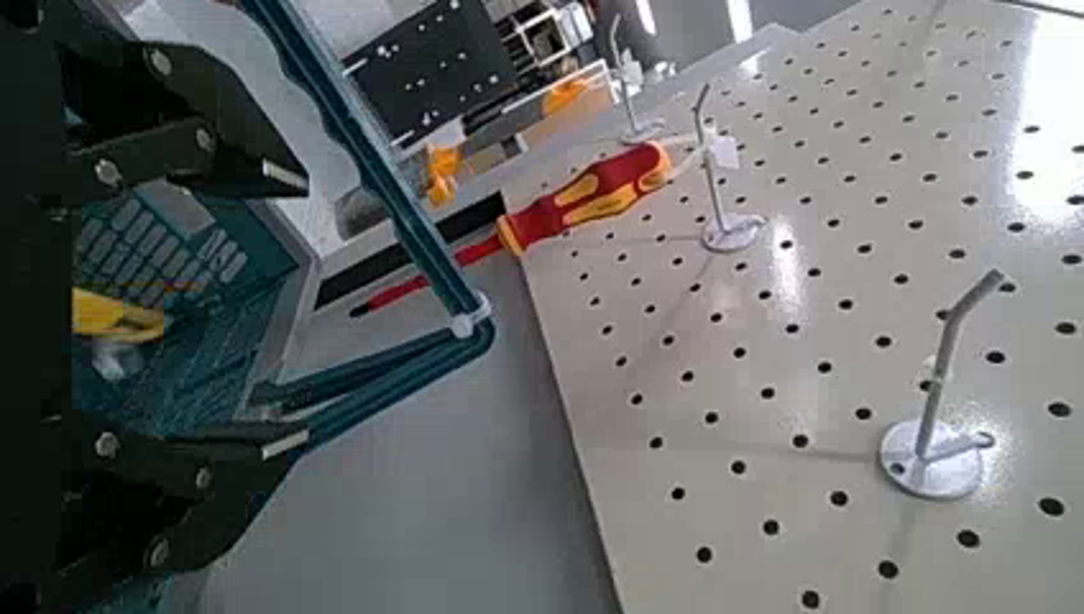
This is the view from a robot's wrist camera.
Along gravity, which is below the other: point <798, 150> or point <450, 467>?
point <450, 467>
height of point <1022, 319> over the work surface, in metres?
0.030m
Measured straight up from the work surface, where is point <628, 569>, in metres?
0.028m
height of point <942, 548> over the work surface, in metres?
0.028m
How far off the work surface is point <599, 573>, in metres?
0.000m
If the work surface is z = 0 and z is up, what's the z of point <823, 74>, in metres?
0.031m
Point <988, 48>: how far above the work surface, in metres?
0.032m
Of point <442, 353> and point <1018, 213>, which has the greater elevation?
point <442, 353>
